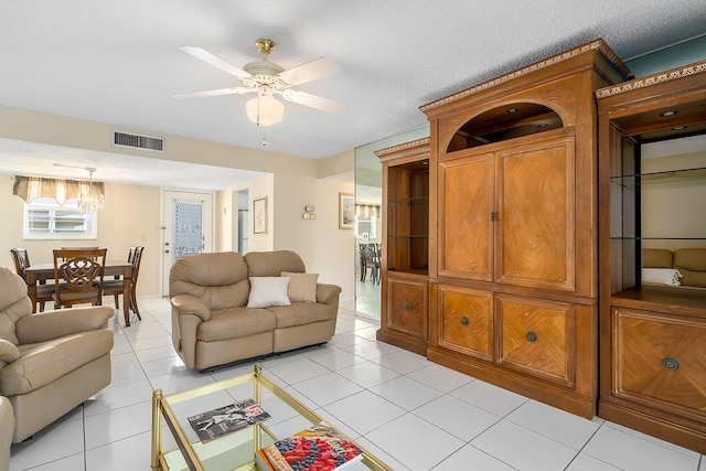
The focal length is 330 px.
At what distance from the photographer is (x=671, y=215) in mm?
2219

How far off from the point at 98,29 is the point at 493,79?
2.73 m

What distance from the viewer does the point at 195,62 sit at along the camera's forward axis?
99.5 inches

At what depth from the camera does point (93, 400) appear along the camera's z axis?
7.57 feet

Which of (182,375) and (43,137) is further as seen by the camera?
(43,137)

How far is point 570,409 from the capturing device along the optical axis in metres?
2.19

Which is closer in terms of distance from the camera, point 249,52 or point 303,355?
point 249,52

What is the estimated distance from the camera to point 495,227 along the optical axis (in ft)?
8.65

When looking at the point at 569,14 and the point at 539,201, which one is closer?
the point at 569,14

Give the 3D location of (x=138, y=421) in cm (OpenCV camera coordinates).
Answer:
(-132, 115, 206)

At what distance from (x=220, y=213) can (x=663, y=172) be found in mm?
7019

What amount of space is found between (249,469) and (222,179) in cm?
512

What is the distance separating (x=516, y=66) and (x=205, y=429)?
312cm

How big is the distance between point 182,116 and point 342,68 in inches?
81.4

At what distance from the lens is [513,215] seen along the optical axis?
2.54m

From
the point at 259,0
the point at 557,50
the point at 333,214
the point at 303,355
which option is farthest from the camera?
the point at 333,214

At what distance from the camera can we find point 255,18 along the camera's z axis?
203 centimetres

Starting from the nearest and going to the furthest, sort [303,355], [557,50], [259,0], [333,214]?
[259,0] < [557,50] < [303,355] < [333,214]

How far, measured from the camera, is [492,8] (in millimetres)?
1937

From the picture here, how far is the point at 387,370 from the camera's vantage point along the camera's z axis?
2902 millimetres

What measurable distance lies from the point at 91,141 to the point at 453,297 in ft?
14.1

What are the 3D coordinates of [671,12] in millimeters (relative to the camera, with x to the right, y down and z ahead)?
(1859, -1302, 1947)

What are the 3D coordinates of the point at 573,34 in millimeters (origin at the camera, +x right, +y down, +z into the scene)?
(1433, -1307, 2170)
